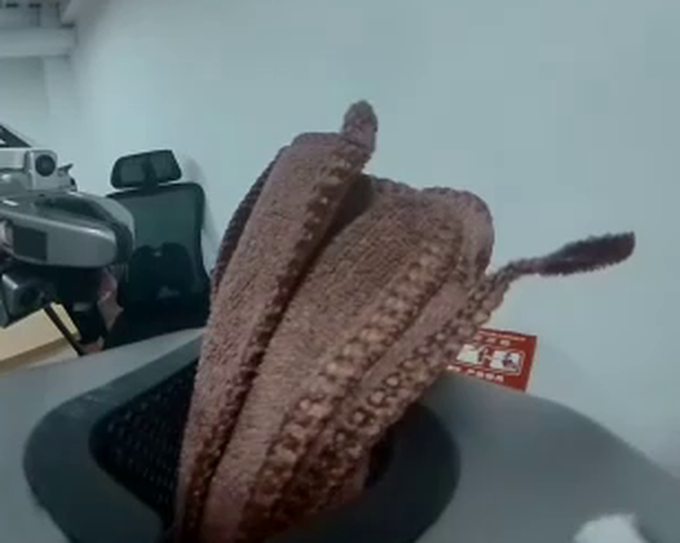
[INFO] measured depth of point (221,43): 102.1 centimeters.
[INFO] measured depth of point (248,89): 104.0 centimeters.
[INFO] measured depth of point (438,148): 79.6 centimeters.
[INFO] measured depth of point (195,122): 125.8 centimeters.
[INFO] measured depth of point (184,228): 140.4 centimeters.
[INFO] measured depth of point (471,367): 79.3 centimeters.
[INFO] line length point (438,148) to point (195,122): 105.2 centimeters.
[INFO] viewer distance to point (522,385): 74.3 centimeters.
